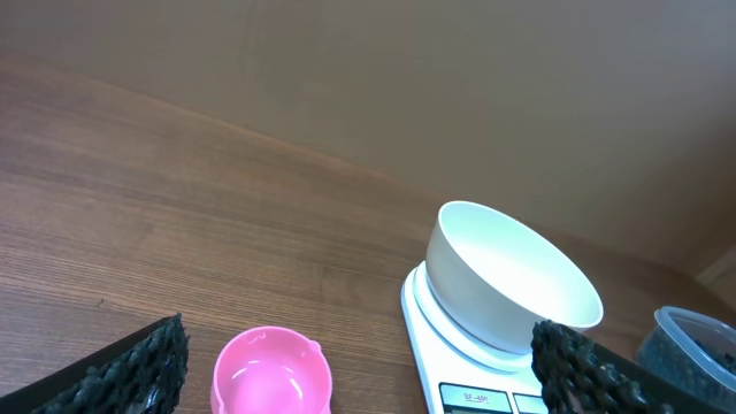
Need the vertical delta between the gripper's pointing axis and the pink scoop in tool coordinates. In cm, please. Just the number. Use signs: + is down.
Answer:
+14.7
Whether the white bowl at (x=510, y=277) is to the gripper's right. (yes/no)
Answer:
yes
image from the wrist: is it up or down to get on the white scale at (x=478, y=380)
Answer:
down
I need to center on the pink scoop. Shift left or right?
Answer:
left
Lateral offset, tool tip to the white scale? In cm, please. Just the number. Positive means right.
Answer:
+9.2
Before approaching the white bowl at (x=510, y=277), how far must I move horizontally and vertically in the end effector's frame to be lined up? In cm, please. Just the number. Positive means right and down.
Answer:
(+15.7, +18.0)
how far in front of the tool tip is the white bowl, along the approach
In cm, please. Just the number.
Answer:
26.8
